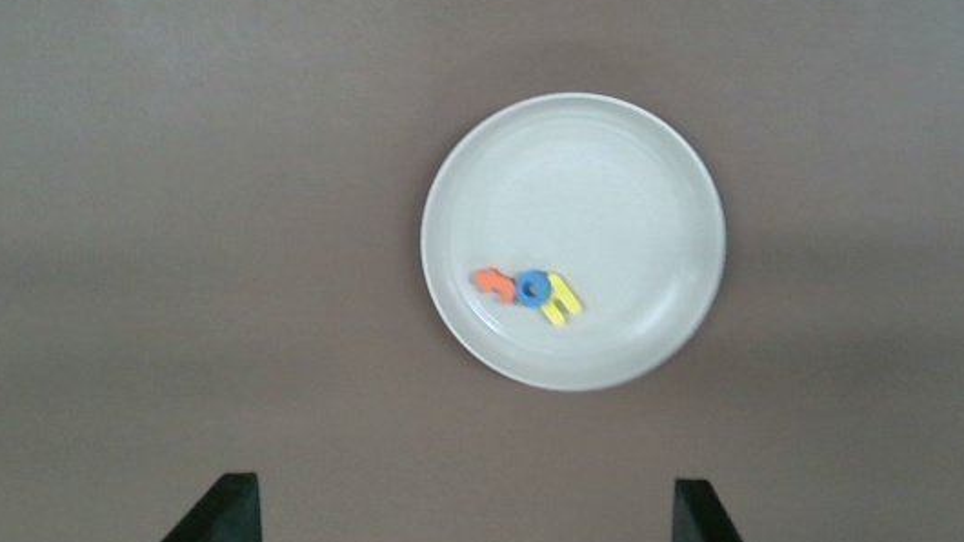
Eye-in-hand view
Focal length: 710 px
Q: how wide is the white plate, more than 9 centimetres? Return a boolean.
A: True
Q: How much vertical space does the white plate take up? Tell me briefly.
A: It stands 1.8 centimetres high.
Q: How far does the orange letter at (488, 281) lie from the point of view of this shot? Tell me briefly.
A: Somewhere near 48.0 centimetres.
